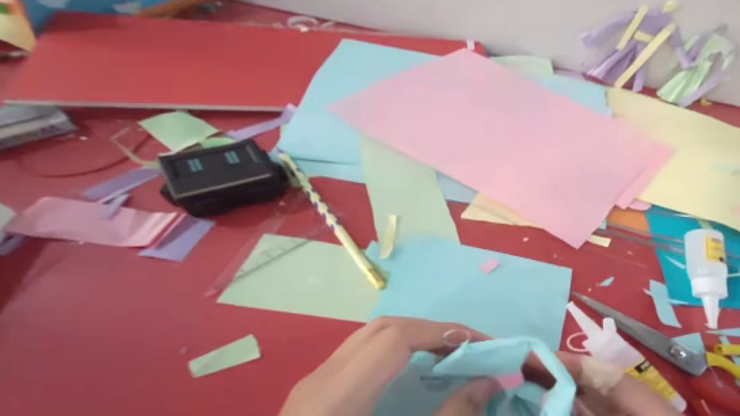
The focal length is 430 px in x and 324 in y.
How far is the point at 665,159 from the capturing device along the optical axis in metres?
0.361

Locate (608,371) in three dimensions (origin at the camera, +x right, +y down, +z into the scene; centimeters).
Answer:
(11.0, 10.5, 17.9)

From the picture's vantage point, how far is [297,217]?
0.351 m

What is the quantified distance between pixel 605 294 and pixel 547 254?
0.059m

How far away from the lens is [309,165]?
38.3cm

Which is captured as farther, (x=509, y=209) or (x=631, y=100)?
(x=631, y=100)

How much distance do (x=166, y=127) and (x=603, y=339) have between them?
0.408 metres

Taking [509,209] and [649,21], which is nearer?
[509,209]

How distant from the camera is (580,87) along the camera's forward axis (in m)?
0.445

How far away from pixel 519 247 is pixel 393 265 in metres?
0.097

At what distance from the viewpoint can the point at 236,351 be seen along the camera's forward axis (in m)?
0.287

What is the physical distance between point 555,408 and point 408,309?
0.139m

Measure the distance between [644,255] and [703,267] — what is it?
0.151ft

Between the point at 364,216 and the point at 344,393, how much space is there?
0.638 ft

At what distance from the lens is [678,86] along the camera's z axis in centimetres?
41.2

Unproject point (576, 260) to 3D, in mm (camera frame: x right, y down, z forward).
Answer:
(157, 56, 302)

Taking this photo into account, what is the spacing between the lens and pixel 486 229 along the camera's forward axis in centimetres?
32.9

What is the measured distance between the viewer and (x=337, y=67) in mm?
448

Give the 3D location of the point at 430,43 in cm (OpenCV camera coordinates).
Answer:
(6.9, -24.8, 48.5)

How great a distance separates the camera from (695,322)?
26.1cm
